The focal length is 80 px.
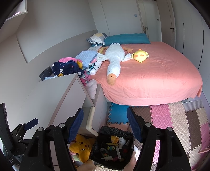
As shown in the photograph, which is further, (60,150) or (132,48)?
(132,48)

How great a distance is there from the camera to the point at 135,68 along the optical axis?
2.728 ft

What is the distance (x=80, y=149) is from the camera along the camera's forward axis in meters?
0.64

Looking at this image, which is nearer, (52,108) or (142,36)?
(52,108)

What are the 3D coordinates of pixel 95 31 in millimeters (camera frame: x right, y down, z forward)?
(-308, -1814, 2103)

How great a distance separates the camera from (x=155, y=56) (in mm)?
952

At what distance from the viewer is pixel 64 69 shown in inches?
25.20

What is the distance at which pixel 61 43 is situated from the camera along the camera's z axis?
85.0 centimetres

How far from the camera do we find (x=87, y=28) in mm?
1581

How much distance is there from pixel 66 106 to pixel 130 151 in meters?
0.62

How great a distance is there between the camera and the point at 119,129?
2.092 ft

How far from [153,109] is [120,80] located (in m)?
0.59

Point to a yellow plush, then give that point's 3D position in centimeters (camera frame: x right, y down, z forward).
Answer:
(81,146), at (-24.9, 60.1, 66.5)

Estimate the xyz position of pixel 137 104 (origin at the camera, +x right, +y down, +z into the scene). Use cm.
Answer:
(40.8, 20.0, 94.4)

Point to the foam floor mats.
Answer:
[177,121]

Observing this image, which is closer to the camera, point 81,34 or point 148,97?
point 148,97

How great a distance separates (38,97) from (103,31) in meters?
2.83

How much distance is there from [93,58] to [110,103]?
2.209 feet

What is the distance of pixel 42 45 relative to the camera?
22.51 inches
